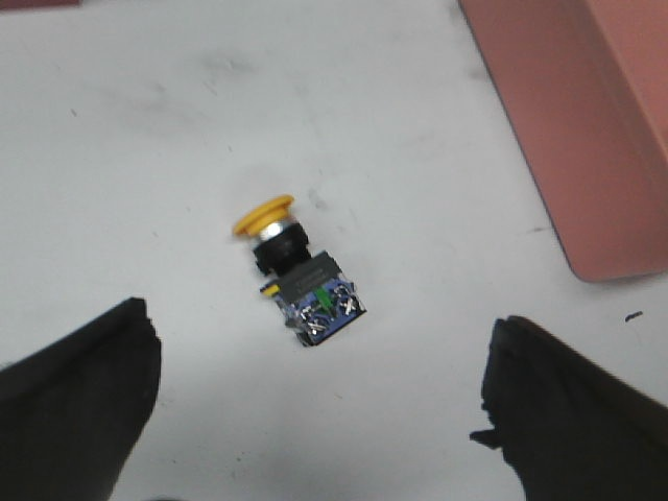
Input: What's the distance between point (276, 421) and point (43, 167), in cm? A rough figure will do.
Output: roughly 18 cm
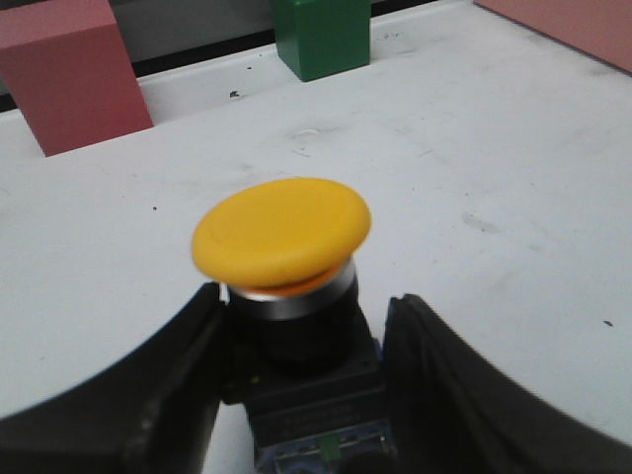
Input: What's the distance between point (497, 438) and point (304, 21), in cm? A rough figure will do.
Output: roughly 26 cm
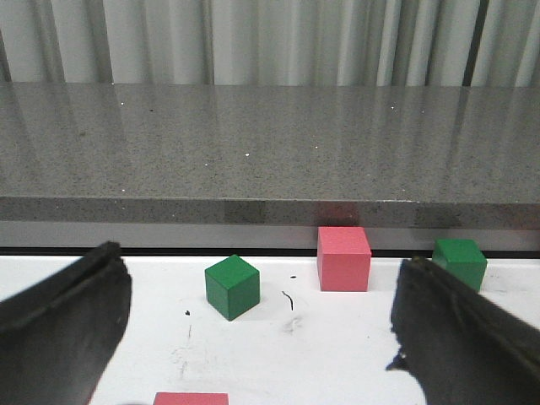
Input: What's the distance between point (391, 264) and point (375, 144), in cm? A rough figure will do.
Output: roughly 24 cm
